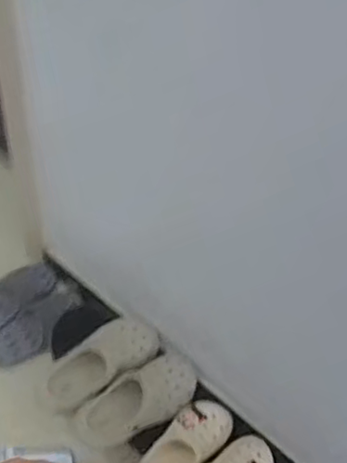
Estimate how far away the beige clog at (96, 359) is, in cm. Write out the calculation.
Edges: (49, 402), (155, 332)
Physical span ≈ 26.5 cm
Span in pixels = √((155 − 49)² + (402 − 332)²) = 127 px
Focal length ≈ 620 px
Depth = focal length × physical span / span in pixels = 620 × 26.5 / 127 = 129.4 cm
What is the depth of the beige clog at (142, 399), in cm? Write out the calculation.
Edges: (76, 433), (194, 372)
Physical span ≈ 26.8 cm
Span in pixels = √((194 − 76)² + (433 − 372)²) = 133 px
Depth = focal length × physical span / span in pixels = 620 × 26.8 / 133 = 124.9 cm
